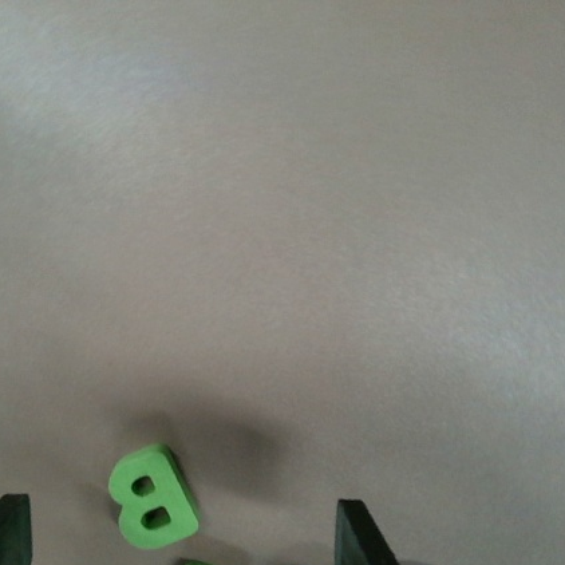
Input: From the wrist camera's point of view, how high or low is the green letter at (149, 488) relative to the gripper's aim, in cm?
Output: Up: 0.7 centimeters.
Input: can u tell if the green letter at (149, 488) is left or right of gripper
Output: Left.
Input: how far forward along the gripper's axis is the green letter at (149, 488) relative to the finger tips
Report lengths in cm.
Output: ~1.1 centimeters.
